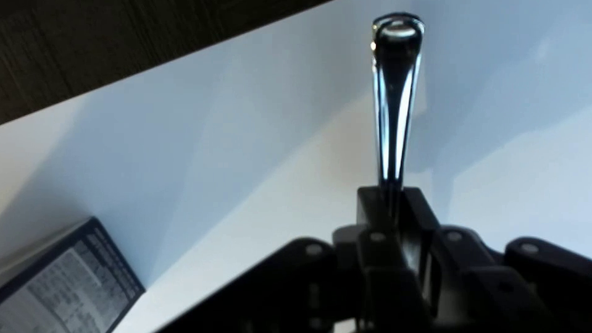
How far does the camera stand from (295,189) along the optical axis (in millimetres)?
198

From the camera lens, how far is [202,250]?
0.211m

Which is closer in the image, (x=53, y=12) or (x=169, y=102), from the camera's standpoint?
(x=169, y=102)

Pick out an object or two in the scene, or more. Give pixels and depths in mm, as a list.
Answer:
- spoon (396, 100): 157 mm

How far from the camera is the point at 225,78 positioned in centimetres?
18.8

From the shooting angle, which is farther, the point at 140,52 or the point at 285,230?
the point at 140,52

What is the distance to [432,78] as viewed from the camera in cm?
18.0

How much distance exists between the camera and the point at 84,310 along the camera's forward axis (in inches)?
7.00

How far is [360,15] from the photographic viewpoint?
0.576ft

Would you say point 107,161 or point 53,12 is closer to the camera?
point 107,161

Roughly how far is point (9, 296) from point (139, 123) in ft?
0.265

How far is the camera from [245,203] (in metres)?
0.202

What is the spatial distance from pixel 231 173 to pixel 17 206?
0.103 meters

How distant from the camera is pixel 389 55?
0.154m

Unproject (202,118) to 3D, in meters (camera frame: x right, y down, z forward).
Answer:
(-0.040, -0.020, 0.193)

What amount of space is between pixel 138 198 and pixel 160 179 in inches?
0.57

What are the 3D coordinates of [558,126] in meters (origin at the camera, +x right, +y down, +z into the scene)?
(0.106, -0.016, 0.180)

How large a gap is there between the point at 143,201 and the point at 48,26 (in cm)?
75.2
